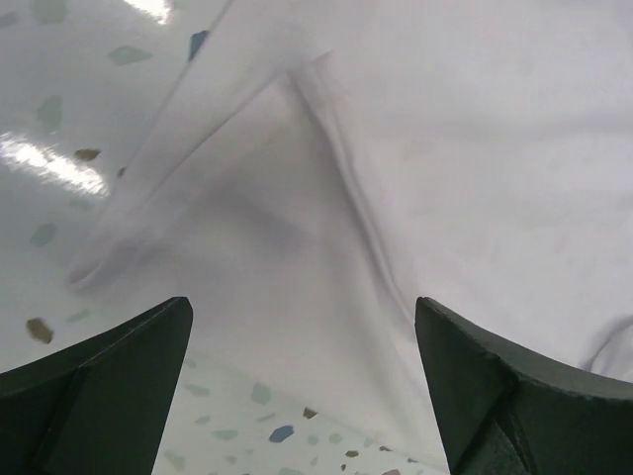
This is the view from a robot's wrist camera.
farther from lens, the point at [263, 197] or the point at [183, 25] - The point at [263, 197].
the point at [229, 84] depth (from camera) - 16.0 cm.
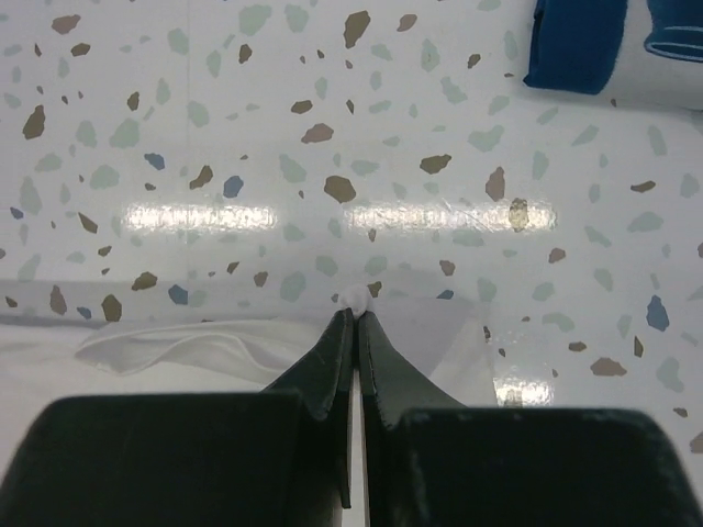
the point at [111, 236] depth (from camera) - 29.2 cm.
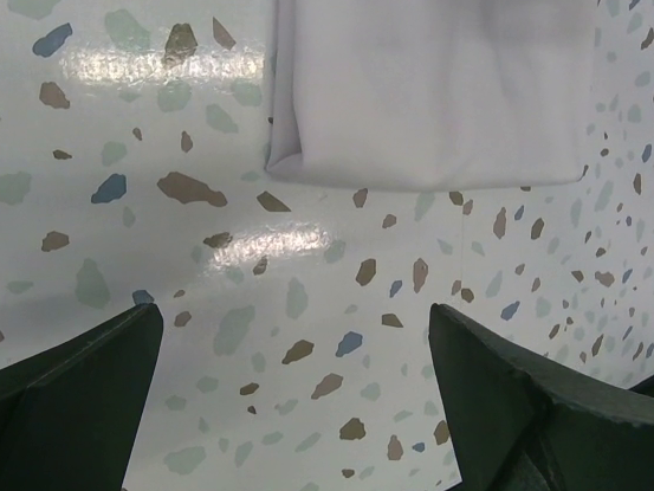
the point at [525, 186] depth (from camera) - 29.3 cm.
